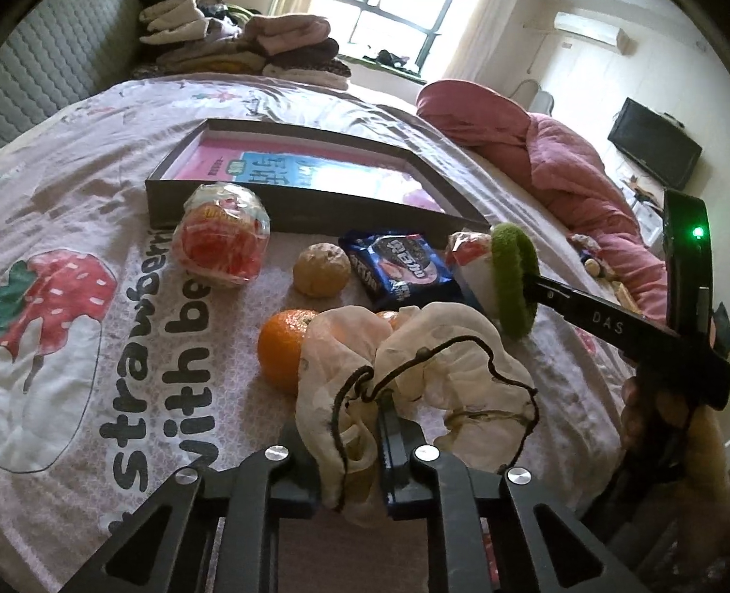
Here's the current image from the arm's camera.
Input: Checking: how far is the cream drawstring pouch seen at (x=409, y=374) from my camera right now? Measure in centimetres. Say it as you would aloud.
Output: Eleven centimetres
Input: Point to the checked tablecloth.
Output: Checked tablecloth not found
Input: What's the z-distance of pixel (x=326, y=233) from the camera? Measure in centimetres. Say it as you would aloud.
Output: Twenty-three centimetres
